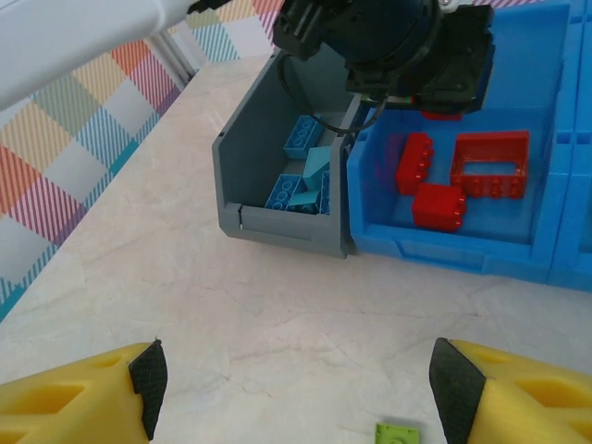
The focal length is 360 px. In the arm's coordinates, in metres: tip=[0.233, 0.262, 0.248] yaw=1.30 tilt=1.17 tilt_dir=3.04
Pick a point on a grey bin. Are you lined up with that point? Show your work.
Grey bin: pixel (277, 222)
Spot straight below the gripper: below the picture
Error right in the picture ≈ -0.087 m
Error up in the picture ≈ 0.201 m
Picture right, in the arm's axes = (cos(yaw), sin(yaw)) = (cos(1.30), sin(1.30)) = (0.267, 0.964)
Picture up, in the arm's axes = (-sin(yaw), cos(yaw)) = (-0.964, 0.267)
Move = error right × picture right + error up × picture up = -0.087 × (0.267, 0.964) + 0.201 × (-0.964, 0.267) = (-0.217, -0.030) m
Target = tip + move = (0.233, 0.262) + (-0.217, -0.030) = (0.016, 0.232) m
Distance to move = √((-0.217)² + (-0.030)²) = 0.219 m
Lined up (within 0.02 m)? 0.219 ≥ 0.02, so no
